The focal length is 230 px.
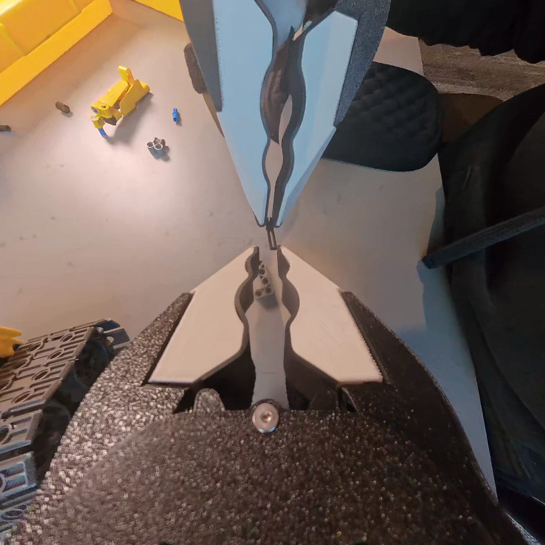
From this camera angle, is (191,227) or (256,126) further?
(191,227)

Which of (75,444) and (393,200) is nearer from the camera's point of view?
(75,444)

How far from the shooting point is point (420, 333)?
0.590 ft

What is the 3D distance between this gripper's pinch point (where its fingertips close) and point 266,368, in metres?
0.09

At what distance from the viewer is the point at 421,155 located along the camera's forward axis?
0.714 feet

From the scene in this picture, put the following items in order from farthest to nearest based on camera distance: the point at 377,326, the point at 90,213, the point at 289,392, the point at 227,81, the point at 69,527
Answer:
the point at 90,213, the point at 289,392, the point at 227,81, the point at 377,326, the point at 69,527

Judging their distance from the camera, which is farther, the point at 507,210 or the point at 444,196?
the point at 444,196

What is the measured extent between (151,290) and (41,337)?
0.214ft

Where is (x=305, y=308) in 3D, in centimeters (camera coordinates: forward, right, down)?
(8.8, 1.3, 1.4)

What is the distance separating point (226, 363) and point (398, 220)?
20.7 centimetres

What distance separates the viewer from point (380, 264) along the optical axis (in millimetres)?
196

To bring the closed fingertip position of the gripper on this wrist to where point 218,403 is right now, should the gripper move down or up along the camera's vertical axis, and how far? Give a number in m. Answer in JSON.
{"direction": "down", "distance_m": 0.047}

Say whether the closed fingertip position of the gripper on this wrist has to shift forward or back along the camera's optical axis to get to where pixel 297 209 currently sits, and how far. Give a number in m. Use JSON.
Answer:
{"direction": "forward", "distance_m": 0.055}

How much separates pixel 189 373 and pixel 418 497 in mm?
56

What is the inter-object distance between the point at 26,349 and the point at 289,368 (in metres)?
0.14

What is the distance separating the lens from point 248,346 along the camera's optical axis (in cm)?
7.8

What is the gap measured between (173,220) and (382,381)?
0.632 feet

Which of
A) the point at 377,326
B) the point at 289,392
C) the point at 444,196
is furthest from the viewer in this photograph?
the point at 444,196

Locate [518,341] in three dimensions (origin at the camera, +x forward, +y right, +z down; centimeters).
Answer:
(13.9, 14.9, 4.2)

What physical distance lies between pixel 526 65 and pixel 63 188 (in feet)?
7.61

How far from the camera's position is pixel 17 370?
0.11 metres

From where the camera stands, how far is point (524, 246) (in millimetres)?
147

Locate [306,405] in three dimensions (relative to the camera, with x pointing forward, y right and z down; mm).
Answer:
(160, 23, 93)

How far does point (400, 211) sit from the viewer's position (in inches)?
8.39

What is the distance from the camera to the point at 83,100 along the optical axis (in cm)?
23.1

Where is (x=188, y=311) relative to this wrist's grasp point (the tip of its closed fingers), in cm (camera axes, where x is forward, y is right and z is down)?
(-6.7, -3.2, 2.9)

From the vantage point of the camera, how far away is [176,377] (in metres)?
0.06
